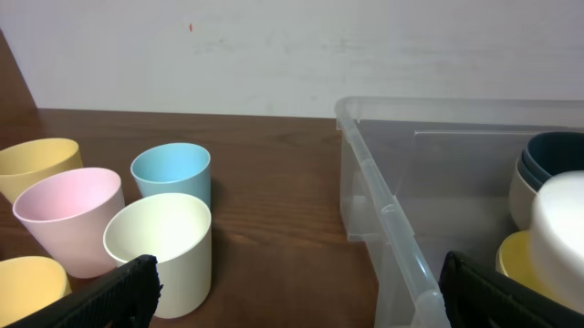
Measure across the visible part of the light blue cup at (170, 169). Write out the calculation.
Actual span: about 7.8 cm
Edge pixels: (132, 164), (210, 176)
Span in the image = sqrt((210 - 132)^2 + (176 - 164)^2) = 79 px
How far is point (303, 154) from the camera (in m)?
0.488
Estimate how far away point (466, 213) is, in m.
0.371
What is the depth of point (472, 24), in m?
0.508
